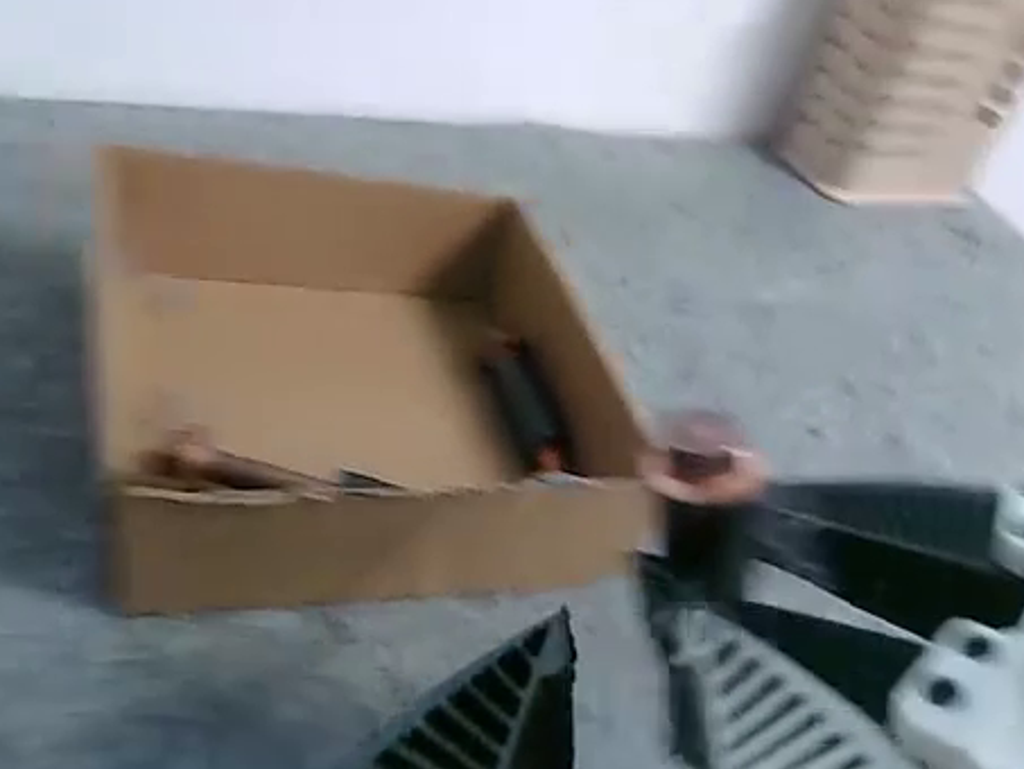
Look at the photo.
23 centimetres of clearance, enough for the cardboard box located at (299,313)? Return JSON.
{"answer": true}
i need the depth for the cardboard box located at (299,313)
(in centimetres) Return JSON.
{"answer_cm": 37.8}
